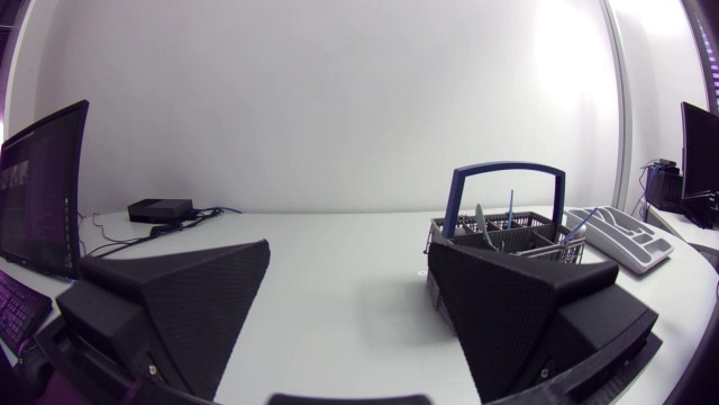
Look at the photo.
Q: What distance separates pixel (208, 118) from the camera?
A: About 29.3 in.
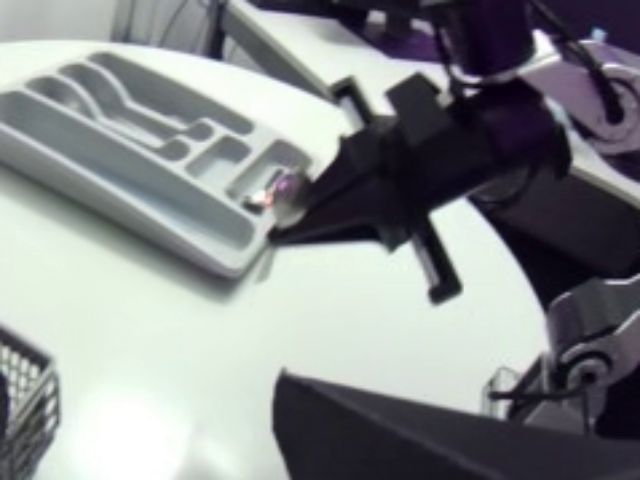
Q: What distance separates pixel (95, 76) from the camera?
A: About 29.3 in.
